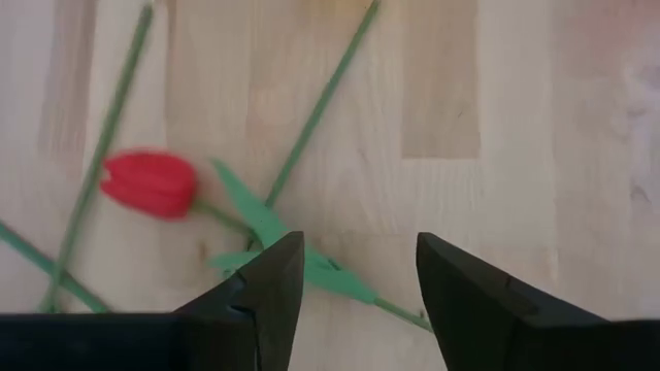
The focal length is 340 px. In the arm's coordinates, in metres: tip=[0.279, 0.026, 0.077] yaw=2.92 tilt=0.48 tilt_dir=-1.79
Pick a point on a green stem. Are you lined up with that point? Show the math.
Green stem: pixel (48, 305)
Where the gripper would land: (350, 237)
Error right in the image ≈ -0.169 m
Error up in the image ≈ -0.038 m
Image right, in the arm's axes = (cos(yaw), sin(yaw)) = (cos(2.92), sin(2.92)) = (-0.976, 0.220)
Image up, in the arm's axes = (-sin(yaw), cos(yaw)) = (-0.220, -0.976)
Move = error right × image right + error up × image up = -0.169 × (-0.976, 0.220) + (-0.038) × (-0.220, -0.976) = (0.173, 0.000) m
Target = tip + move = (0.279, 0.026) + (0.173, 0.000) = (0.452, 0.026) m
Length of the move = √(0.173² + 0.000²) = 0.173 m
Lined up (within 0.02 m)? 0.173 ≥ 0.02, so no
